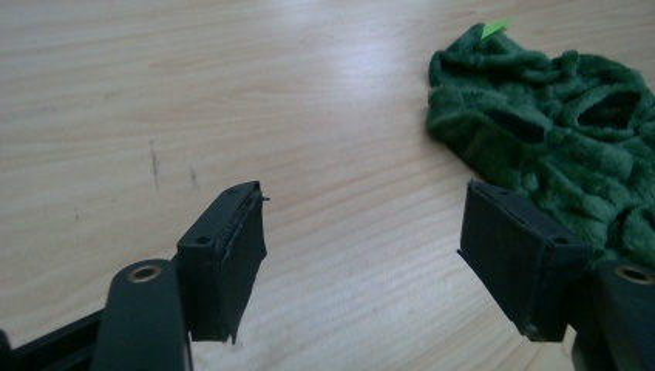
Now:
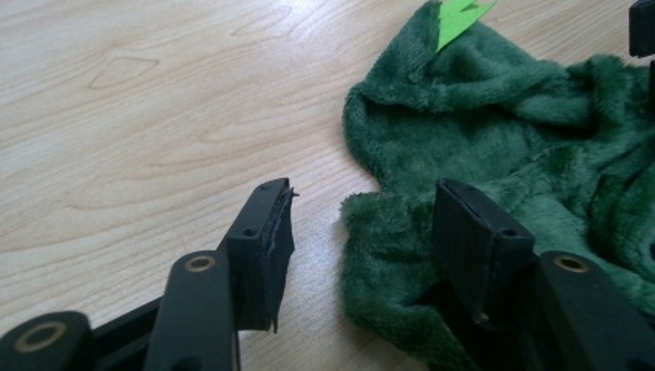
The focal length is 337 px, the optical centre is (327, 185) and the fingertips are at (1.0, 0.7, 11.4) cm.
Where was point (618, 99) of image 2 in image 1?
[573, 67]
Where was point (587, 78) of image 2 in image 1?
[559, 62]
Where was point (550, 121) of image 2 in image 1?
[539, 81]
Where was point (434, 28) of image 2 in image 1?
[480, 30]
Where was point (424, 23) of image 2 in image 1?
[475, 29]
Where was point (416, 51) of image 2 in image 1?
[469, 40]
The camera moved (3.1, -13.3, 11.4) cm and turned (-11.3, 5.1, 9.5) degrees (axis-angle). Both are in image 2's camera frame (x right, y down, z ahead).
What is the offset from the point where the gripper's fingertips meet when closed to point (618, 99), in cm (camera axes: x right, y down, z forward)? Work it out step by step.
Same point in image 1: (573, 67)
Lens distortion: small
Corrected for the turn = (573, 67) rotated by (11.3, -5.1, -9.5) degrees = (523, -44)
Parallax in y = -44 - 99 = -143 px
Pixels from centre = -44 - 185 = -229 px
Depth = (focal length * move down - pixels from centre * move ahead) / parallax = (337 * (-13.3) - (-229) * 11.4) / (-143) = (-4482.1 - (-2610.6)) / (-143) = -1871.5 / (-143) = 13.1 cm
Right of the camera: about 11.5 cm
Down from the camera: about -3.4 cm
Offset = (right, down, depth) - fingertips = (11.5, -3.4, 13.1) - (1.0, 0.7, 11.4) = (10.5, -4.1, 1.7) cm
Between the fingers? no
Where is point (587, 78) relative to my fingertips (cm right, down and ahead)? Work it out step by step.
Same point in image 1: (559, 62)
Lens distortion: small
Corrected for the turn = (559, 62) rotated by (11.3, -5.1, -9.5) degrees = (509, -48)
Parallax in y = -48 - 78 = -126 px
Pixels from centre = -48 - 185 = -233 px
Depth = (focal length * move down - pixels from centre * move ahead) / parallax = (337 * (-13.3) - (-233) * 11.4) / (-126) = (-4482.1 - (-2656.2)) / (-126) = -1825.9 / (-126) = 14.5 cm
Right of the camera: about 11.4 cm
Down from the camera: about -4.7 cm
Offset = (right, down, depth) - fingertips = (11.4, -4.7, 14.5) - (1.0, 0.7, 11.4) = (10.4, -5.4, 3.1) cm
Between the fingers? no
